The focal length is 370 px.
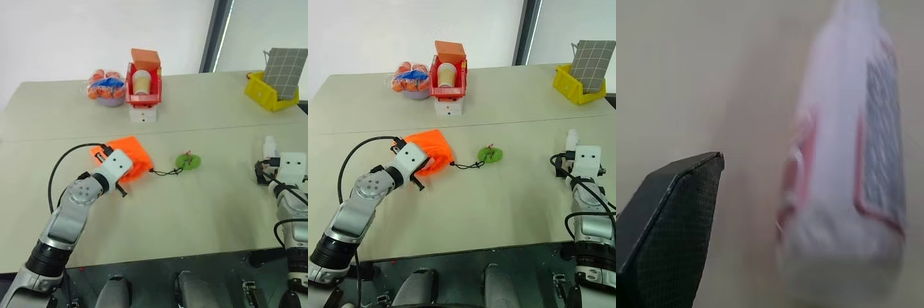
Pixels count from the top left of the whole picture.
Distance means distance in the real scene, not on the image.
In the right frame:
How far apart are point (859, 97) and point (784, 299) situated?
6.2 cm

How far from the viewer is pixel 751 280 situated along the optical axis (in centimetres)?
9.6

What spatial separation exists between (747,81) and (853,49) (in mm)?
51

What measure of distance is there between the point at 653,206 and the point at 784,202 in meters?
0.04

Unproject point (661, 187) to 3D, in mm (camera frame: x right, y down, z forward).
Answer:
(-21, 6, 74)

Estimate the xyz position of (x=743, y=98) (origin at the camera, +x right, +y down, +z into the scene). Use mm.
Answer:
(-10, -23, 152)

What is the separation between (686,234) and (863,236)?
4.0cm

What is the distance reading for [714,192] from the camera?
0.09m

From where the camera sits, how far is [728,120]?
0.466 feet

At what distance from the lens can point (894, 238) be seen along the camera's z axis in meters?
0.09

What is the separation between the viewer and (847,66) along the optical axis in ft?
0.40

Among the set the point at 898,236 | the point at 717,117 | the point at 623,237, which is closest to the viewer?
the point at 623,237

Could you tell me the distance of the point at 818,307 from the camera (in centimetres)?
9.7

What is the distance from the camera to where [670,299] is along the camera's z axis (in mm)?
69

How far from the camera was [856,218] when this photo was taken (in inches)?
3.42

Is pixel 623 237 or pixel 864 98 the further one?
pixel 864 98

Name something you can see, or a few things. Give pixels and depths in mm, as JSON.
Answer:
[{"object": "white tube", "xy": [844, 174], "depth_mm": 91}]

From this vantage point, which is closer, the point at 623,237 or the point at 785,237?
the point at 623,237
